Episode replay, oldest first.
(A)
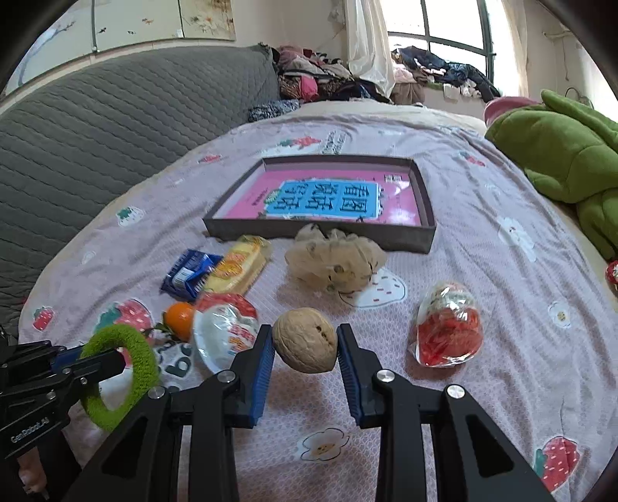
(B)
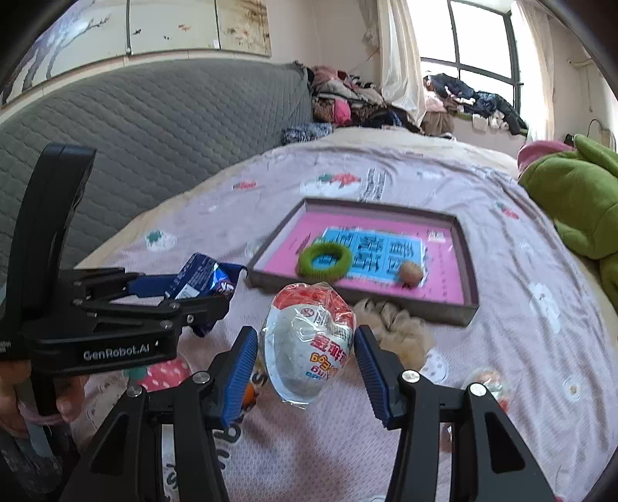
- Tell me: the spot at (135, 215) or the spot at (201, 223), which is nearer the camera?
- the spot at (201, 223)
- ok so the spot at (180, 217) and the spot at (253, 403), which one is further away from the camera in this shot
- the spot at (180, 217)
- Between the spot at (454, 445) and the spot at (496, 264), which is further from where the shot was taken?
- the spot at (496, 264)
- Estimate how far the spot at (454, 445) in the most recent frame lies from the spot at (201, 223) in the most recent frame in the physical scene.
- 541 mm
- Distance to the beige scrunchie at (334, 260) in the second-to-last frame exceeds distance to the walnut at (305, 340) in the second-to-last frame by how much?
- 71 mm
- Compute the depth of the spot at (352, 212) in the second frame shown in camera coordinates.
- 444 mm
